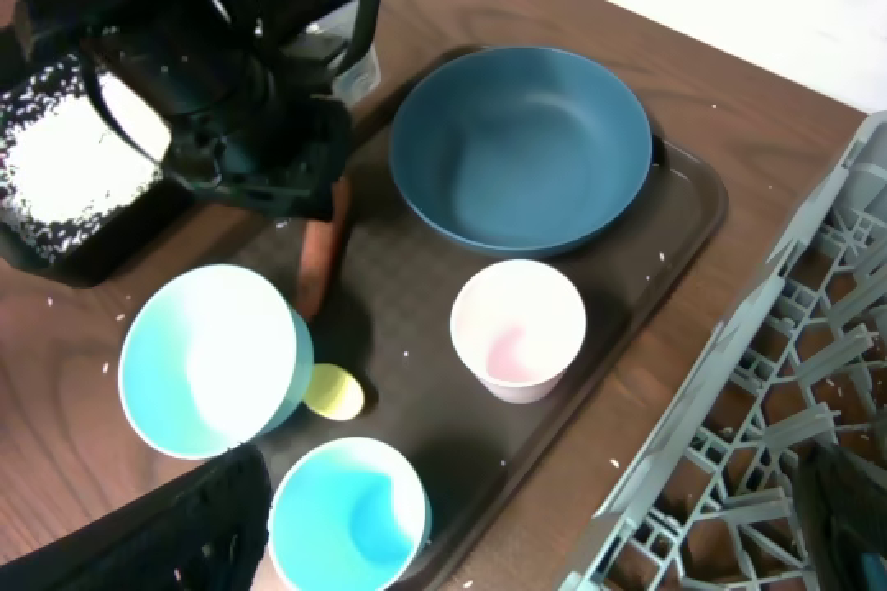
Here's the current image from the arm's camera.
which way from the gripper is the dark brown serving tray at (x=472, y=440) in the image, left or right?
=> left
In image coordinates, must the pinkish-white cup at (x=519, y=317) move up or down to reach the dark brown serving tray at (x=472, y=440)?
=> down
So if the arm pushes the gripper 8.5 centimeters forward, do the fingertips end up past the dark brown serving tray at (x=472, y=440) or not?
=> no
